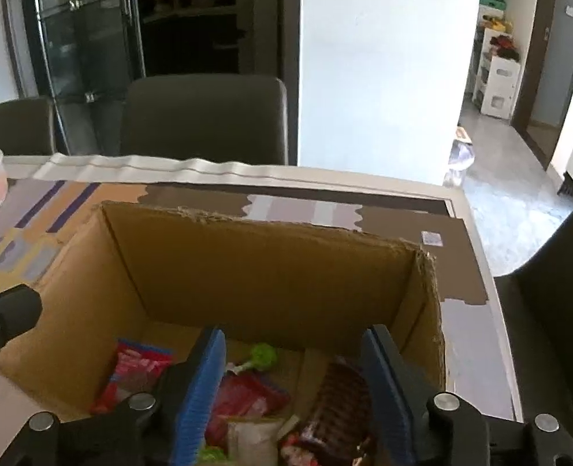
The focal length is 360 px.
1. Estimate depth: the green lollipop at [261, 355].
11.4 in
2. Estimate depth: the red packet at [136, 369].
9.6 in
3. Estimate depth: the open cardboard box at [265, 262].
9.4 in
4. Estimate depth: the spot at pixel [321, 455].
8.5 in
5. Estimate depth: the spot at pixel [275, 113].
25.3 in
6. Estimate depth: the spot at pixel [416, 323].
7.8 in
